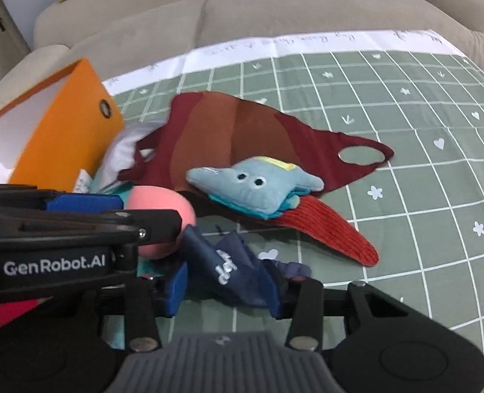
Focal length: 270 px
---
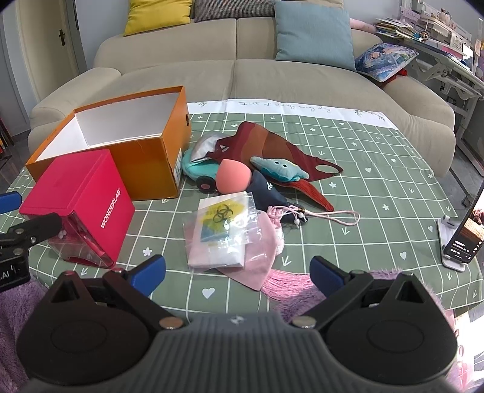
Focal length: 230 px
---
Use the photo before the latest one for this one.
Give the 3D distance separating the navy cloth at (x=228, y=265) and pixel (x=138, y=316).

About 78mm.

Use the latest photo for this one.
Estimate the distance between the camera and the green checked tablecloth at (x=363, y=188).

About 358mm.

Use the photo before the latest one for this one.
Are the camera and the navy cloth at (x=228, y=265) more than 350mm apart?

No.

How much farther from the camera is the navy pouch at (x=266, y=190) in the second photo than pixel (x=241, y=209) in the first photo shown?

118mm.

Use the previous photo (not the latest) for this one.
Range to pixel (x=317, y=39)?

About 388mm.

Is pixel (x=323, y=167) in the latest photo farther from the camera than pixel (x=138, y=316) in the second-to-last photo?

Yes.

